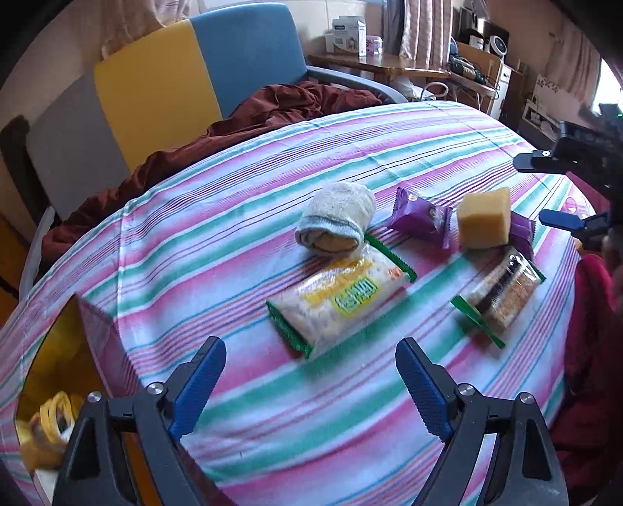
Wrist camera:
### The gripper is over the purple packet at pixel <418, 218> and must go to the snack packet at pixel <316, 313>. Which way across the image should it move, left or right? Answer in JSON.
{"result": "left"}

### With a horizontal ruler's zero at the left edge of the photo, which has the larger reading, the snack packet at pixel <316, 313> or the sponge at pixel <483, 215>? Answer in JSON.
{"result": "the sponge"}

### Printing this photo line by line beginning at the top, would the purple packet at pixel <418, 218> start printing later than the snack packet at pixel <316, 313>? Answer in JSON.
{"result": "no"}

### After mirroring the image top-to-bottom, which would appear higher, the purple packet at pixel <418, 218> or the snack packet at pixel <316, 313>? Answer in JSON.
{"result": "the snack packet"}

